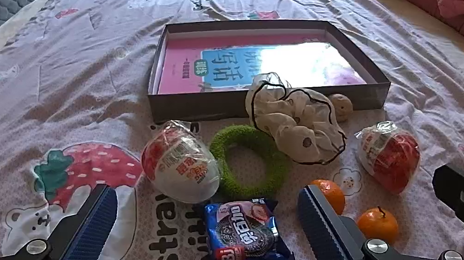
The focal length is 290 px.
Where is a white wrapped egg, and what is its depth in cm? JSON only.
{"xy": [180, 163], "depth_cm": 21.2}
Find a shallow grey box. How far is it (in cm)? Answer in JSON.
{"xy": [199, 106], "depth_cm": 31.4}
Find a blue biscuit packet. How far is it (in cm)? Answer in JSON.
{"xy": [243, 235], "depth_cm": 18.7}
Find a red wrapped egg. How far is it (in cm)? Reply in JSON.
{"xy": [393, 154], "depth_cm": 21.3}
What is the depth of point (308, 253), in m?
0.190
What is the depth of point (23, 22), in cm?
63.5
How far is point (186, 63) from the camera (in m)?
0.424
